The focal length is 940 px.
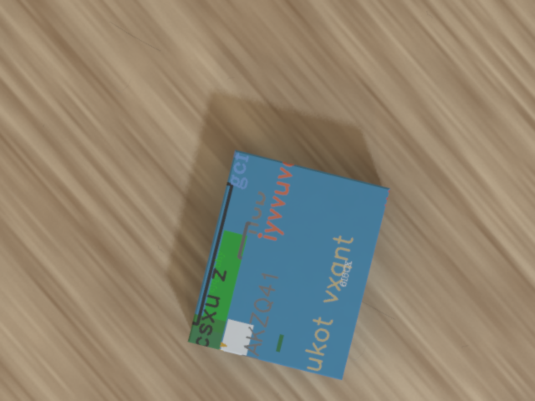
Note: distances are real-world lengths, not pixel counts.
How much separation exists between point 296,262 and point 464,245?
83mm

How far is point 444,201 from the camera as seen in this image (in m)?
0.435

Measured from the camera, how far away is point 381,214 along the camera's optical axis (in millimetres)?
409

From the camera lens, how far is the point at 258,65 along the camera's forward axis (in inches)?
17.12

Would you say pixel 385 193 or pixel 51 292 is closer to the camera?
pixel 385 193

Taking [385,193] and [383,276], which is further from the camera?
[383,276]

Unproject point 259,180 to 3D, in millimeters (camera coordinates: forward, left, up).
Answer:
(409, 3, 9)

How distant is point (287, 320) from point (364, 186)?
0.067 m

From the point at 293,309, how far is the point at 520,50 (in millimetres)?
159

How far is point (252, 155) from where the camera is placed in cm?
40.9

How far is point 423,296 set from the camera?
43.6 centimetres

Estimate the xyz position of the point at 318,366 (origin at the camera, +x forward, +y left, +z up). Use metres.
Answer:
(0.410, -0.022, -0.072)

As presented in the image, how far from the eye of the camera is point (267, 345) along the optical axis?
410 mm

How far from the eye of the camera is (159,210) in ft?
1.429

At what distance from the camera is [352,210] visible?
1.343 feet

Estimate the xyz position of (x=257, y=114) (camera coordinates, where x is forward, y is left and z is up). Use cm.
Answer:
(43.5, 0.5, 4.0)

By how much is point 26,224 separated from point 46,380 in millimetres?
73

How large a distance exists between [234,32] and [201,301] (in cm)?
12.5

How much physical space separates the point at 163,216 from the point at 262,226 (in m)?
0.053

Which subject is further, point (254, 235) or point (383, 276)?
point (383, 276)

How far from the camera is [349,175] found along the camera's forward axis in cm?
43.5
